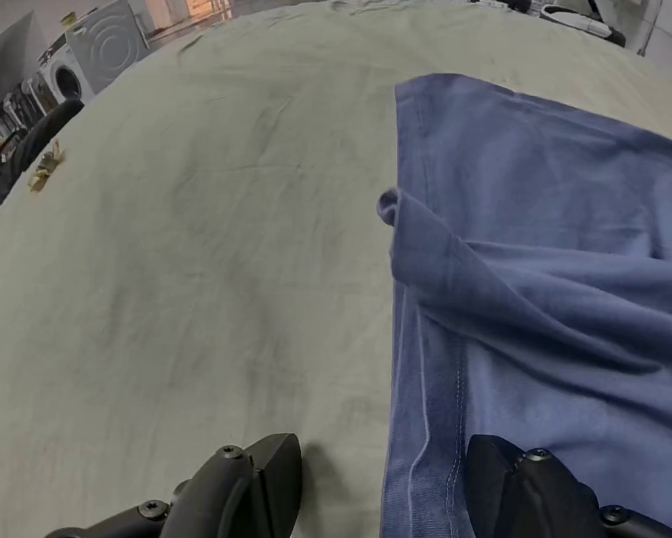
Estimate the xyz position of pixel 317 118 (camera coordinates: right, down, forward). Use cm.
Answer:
(-1.7, -11.4, 21.9)

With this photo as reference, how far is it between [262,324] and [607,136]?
0.280m

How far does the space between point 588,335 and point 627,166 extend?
0.481 ft

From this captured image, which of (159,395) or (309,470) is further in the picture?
(159,395)

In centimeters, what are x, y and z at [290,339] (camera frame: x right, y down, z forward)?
(-1.9, 2.9, 12.5)

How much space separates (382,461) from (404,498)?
0.62 inches

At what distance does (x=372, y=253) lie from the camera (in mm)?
143

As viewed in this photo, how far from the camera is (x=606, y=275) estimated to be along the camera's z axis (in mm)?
128

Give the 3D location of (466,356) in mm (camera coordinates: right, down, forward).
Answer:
(62, 41, 133)

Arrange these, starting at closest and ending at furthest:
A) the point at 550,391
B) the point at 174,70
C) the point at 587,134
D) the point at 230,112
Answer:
1. the point at 550,391
2. the point at 587,134
3. the point at 230,112
4. the point at 174,70

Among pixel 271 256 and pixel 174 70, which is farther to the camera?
pixel 174 70

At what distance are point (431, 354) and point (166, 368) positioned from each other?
122 mm

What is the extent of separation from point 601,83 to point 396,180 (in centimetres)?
37.5

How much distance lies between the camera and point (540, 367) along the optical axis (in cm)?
12.0

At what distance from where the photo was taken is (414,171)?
16.8cm

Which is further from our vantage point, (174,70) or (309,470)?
(174,70)

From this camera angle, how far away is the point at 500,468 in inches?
3.19

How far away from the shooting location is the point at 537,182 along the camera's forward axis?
0.147 m

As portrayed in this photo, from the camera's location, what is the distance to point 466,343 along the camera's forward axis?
0.135 meters

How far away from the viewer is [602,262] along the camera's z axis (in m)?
0.132

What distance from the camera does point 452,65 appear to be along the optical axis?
26.2 cm

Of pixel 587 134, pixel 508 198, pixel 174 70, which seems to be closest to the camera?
pixel 508 198

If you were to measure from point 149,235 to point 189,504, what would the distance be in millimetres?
166
